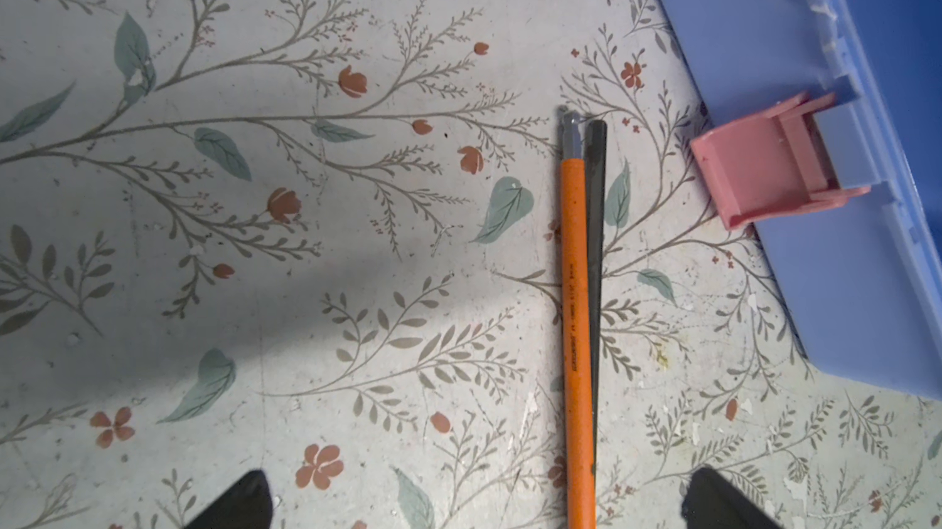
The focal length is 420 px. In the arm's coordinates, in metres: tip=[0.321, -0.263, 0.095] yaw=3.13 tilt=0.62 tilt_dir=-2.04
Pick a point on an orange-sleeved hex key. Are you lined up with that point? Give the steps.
Orange-sleeved hex key: at (578, 331)
Where the gripper would land, going straight down: (411, 403)
Offset right in the picture ~ 0.069 m
Offset up in the picture ~ 0.027 m
Picture right, in the arm's axes = (cos(yaw), sin(yaw)) = (cos(3.13), sin(3.13)) = (-1.000, 0.012)
Picture up, in the arm's axes = (-sin(yaw), cos(yaw)) = (-0.012, -1.000)
Move = offset right * picture right + offset up * picture up = 0.069 * (-1.000, 0.012) + 0.027 * (-0.012, -1.000) = (-0.069, -0.026) m
New position = tip + move = (0.321, -0.263) + (-0.069, -0.026) = (0.252, -0.289) m
Distance to move = sqrt((-0.069)**2 + (-0.026)**2) = 0.074 m
Lined up (within 0.02 m)? 0.074 >= 0.02, so no
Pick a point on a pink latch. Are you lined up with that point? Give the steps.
Pink latch: at (768, 168)
Where the gripper would land, going straight down: (411, 403)
Offset right in the picture ~ 0.157 m
Offset up in the picture ~ 0.095 m
Picture right, in the arm's axes = (cos(yaw), sin(yaw)) = (cos(3.13), sin(3.13)) = (-1.000, 0.012)
Picture up, in the arm's axes = (-sin(yaw), cos(yaw)) = (-0.012, -1.000)
Move = offset right * picture right + offset up * picture up = 0.157 * (-1.000, 0.012) + 0.095 * (-0.012, -1.000) = (-0.158, -0.093) m
New position = tip + move = (0.321, -0.263) + (-0.158, -0.093) = (0.163, -0.356) m
Distance to move = sqrt((-0.158)**2 + (-0.093)**2) = 0.183 m
Lined up (within 0.02 m)? 0.183 >= 0.02, so no
